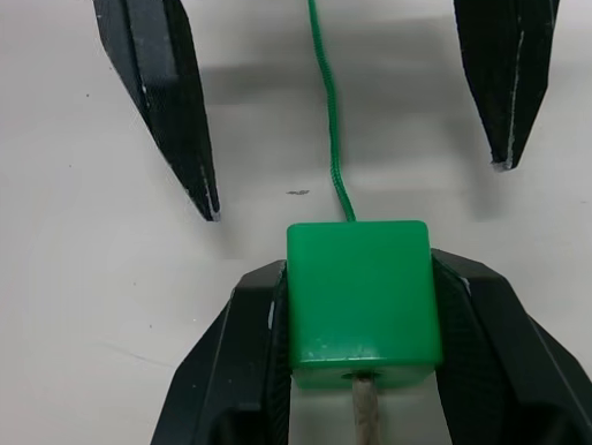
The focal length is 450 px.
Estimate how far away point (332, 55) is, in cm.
13.7
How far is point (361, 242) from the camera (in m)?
0.09
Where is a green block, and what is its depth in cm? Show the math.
Position in the image: (361, 276)
Opposite edges: (361, 223), (366, 373)
Span in the image = sqrt((366 - 361)^2 + (373 - 223)^2) = 150 px
True span: about 2.8 cm
Depth = focal length * true span / span in the image = 450 * 2.8 / 150 = 8.4 cm
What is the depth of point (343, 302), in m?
0.08
